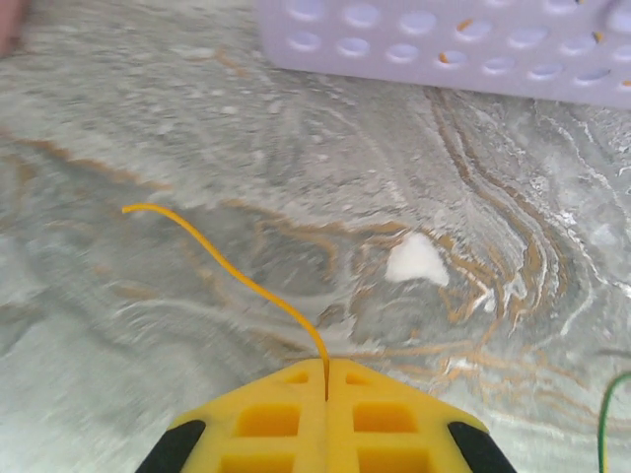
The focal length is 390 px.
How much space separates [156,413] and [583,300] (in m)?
0.147

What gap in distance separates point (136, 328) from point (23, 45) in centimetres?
10.4

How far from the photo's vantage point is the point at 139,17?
0.442ft

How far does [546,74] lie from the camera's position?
11.9cm

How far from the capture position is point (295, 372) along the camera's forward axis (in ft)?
0.272

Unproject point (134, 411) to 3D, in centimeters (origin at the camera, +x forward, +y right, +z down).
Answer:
(12.0, -5.8, 5.5)

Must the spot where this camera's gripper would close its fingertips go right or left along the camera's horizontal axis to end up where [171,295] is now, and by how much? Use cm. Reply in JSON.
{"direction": "left", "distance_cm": 5.0}

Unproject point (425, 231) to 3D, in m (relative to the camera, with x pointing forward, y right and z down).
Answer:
(0.132, 0.036, -0.002)

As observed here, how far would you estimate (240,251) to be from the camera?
0.128 meters

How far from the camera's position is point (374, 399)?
71 millimetres

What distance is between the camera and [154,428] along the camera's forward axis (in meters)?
0.120

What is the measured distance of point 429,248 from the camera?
0.432 feet

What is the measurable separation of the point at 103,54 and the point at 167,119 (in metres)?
0.033

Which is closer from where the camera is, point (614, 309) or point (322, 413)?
point (322, 413)

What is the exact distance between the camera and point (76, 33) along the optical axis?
0.132m

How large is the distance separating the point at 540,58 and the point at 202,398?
14.3 centimetres

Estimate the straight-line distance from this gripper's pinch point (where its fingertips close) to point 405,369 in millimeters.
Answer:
44

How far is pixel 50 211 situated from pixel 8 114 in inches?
1.43

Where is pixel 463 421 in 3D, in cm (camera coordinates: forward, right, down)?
(6.4, 2.4, 3.1)

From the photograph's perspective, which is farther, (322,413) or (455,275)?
(455,275)

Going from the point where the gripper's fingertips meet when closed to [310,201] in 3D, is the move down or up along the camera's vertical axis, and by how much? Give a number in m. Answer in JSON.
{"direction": "up", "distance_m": 0.047}

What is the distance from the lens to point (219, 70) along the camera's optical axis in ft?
0.441

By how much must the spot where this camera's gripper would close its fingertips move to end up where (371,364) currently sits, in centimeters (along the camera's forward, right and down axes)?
(3.3, 1.5, 0.6)

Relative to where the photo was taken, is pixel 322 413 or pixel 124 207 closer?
pixel 322 413

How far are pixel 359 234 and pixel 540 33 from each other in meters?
0.074
